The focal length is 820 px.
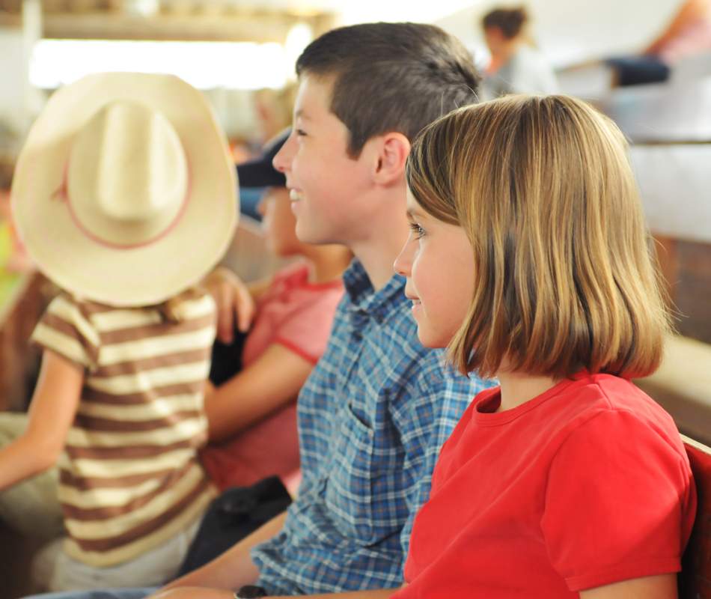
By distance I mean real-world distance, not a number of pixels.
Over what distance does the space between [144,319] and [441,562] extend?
88 cm

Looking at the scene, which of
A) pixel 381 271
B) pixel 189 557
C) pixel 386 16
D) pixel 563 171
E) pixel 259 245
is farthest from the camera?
pixel 386 16

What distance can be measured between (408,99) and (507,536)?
0.64 metres

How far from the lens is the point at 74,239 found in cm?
149

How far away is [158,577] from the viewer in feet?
4.66

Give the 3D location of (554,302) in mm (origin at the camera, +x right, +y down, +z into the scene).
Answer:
(161, 2, 666)

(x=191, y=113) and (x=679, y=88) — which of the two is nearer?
(x=191, y=113)

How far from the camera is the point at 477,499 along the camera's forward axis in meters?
0.69

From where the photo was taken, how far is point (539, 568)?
627mm

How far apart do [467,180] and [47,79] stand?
11.0 metres

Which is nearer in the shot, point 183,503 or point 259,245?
point 183,503

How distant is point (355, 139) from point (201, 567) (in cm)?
65

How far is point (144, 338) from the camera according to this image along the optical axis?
1.41 metres

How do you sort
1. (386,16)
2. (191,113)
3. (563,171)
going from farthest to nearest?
(386,16)
(191,113)
(563,171)

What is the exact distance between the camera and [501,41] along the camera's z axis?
12.3 feet

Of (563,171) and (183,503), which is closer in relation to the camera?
(563,171)

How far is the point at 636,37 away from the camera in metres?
4.27

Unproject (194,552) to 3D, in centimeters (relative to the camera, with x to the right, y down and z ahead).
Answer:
(-26, 41, 132)

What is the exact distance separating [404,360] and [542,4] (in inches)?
219

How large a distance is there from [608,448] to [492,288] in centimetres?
18

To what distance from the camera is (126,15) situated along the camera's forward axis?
32.8 feet

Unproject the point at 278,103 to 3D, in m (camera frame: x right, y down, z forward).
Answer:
(-0.33, -0.84, 3.54)

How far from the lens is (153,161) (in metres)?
1.49
